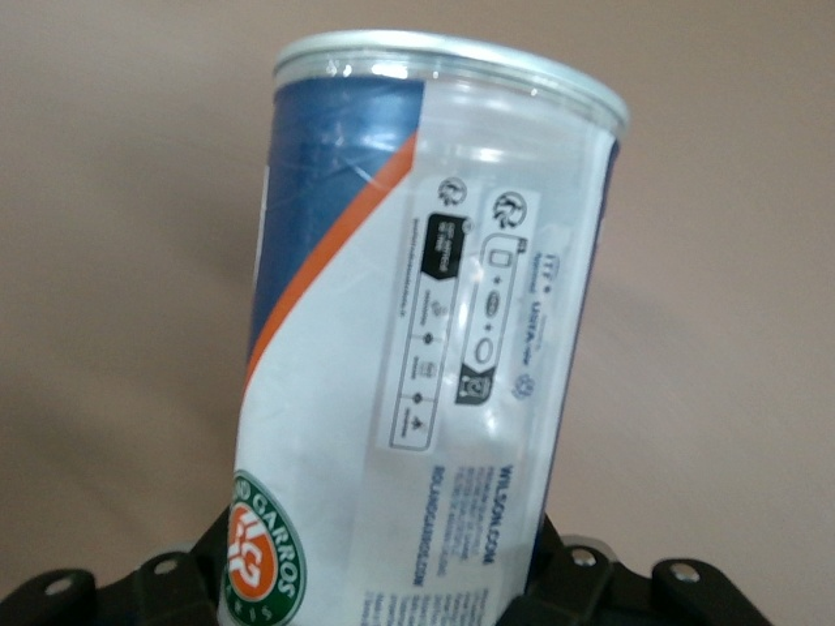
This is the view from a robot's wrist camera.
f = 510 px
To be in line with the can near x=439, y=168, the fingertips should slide 1.3 cm right.
